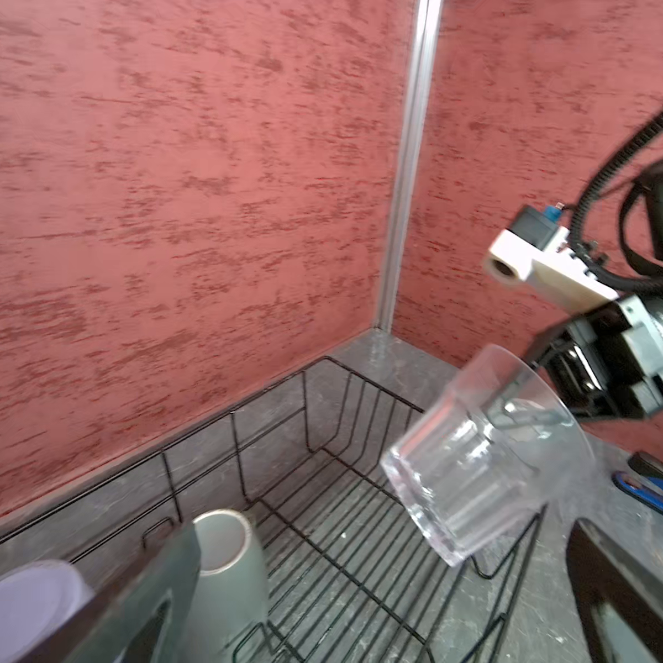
**Question:** Lining up with the rack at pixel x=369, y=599 — what's the left/right and up/down move for the gripper?
**Answer:** 1.3 centimeters left, 32.2 centimeters down

**Question:** What is the remaining forward travel for the fingers to reach the rack?
**Answer:** approximately 16.4 centimeters

